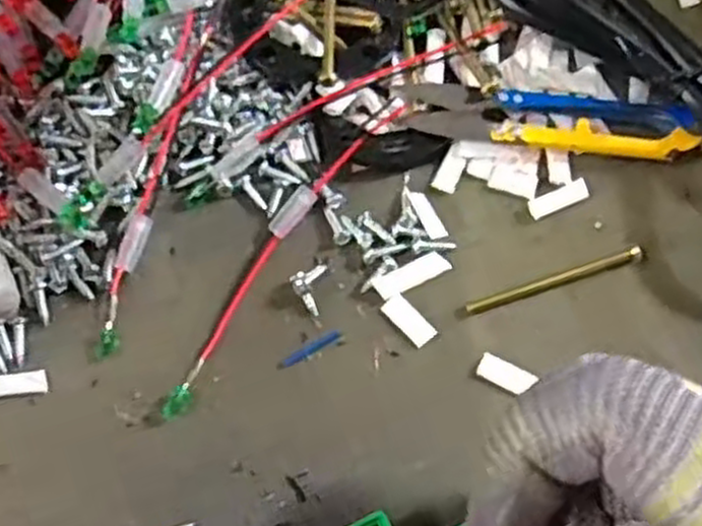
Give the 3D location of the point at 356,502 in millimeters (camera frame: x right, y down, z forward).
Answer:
(1, 69, 235)

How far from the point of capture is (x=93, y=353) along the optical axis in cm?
25.4

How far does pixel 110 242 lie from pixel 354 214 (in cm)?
8.0

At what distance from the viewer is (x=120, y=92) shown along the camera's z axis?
10.93 inches

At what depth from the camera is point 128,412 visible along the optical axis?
24.7 cm

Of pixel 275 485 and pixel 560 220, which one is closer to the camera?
pixel 275 485

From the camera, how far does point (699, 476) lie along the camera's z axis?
14.5cm

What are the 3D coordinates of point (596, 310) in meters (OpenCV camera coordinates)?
(0.076, 0.015, 0.251)

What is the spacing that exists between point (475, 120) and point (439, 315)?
0.222 feet

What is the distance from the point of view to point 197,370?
0.827ft

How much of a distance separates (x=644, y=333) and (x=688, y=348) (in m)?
0.013

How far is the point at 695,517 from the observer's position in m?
0.145

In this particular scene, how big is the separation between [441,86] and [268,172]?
65 millimetres

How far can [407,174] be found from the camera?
0.893 ft

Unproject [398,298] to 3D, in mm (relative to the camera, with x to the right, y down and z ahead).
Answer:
(15, 11, 256)

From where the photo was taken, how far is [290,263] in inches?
10.32

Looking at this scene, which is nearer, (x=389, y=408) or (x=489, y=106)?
(x=389, y=408)

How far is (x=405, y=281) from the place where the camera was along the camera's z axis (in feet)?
0.842

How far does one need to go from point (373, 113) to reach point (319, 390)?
0.095m

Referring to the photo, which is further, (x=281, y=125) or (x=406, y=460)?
(x=281, y=125)

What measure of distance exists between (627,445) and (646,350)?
0.339ft
